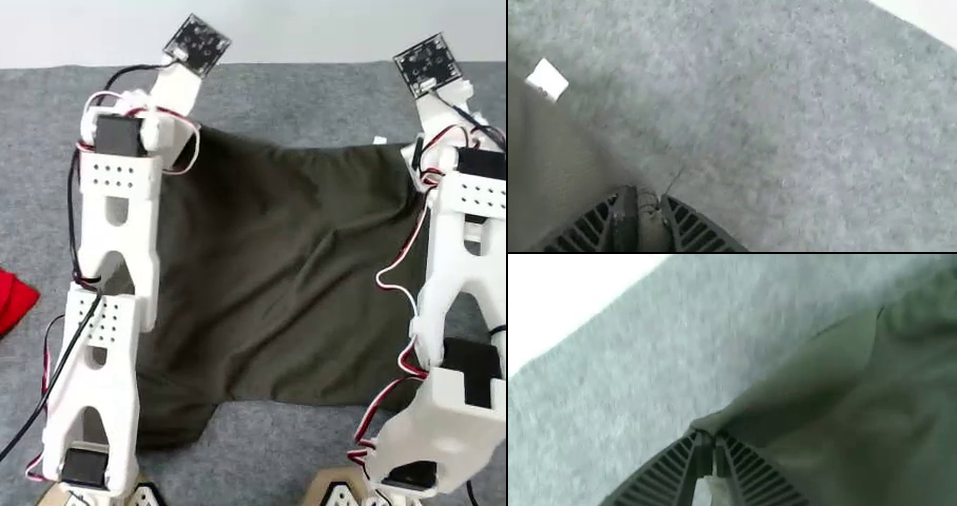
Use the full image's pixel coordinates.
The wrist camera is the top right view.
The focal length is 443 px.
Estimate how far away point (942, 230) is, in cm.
31.9
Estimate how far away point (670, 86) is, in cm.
25.8
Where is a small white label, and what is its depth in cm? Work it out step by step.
Location: (547, 79)
Endpoints: (533, 69), (563, 92)
Span in the image = √((563 - 533)² + (92 - 69)²) = 38 px
Real span ≈ 1.9 cm
Depth = focal length × real span / span in the image = 443 × 1.9 / 38 = 22.1 cm
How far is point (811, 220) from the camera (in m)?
0.278
